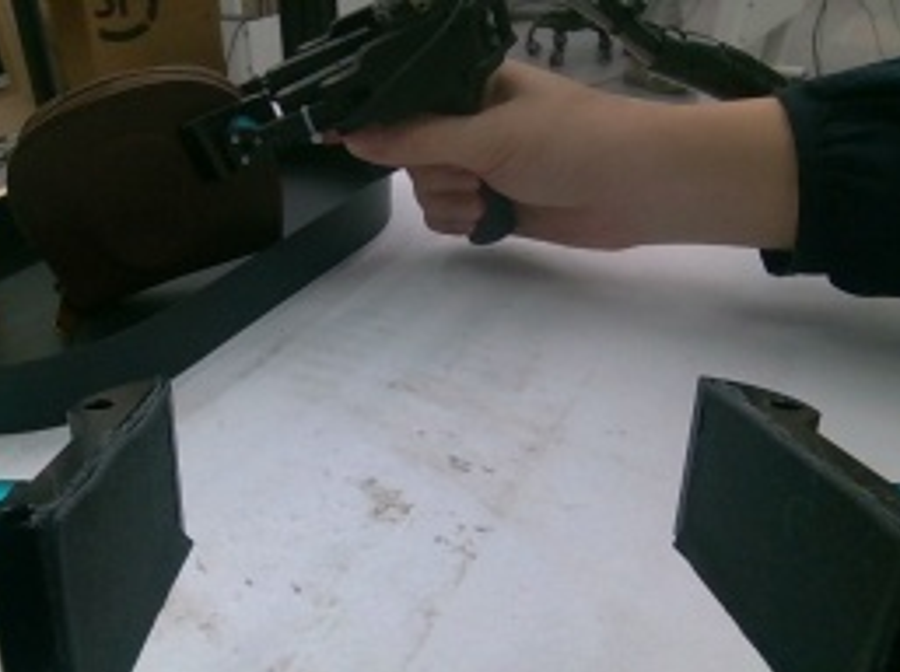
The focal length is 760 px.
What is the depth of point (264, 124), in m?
0.297
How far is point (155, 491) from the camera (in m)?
0.097
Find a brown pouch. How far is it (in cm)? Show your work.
Position in the image: (131, 222)
Edge pixels: (103, 83), (177, 275)
Size in the image = √((177 − 103)² + (275 − 83)²) = 206 px
Real size ≈ 8.3 cm
Distance = focal length × real size / size in the image = 760 × 8.3 / 206 = 30.6 cm
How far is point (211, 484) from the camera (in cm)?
25.6
